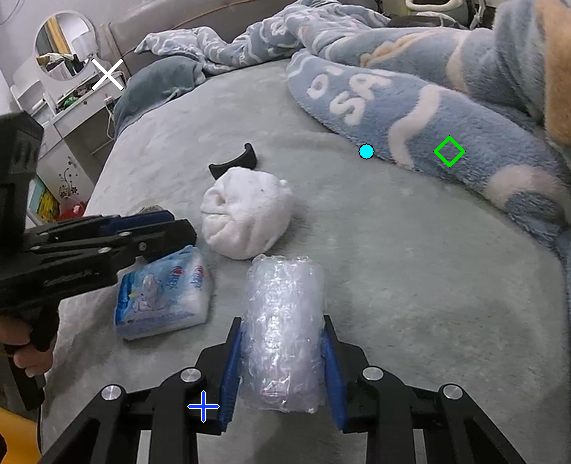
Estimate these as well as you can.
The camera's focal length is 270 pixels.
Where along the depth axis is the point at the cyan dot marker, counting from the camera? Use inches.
9.5in
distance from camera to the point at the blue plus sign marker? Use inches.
2.4in
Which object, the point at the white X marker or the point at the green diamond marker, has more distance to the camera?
The point at the white X marker
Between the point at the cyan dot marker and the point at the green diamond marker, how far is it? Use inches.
3.5in
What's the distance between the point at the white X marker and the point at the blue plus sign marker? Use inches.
75.1in
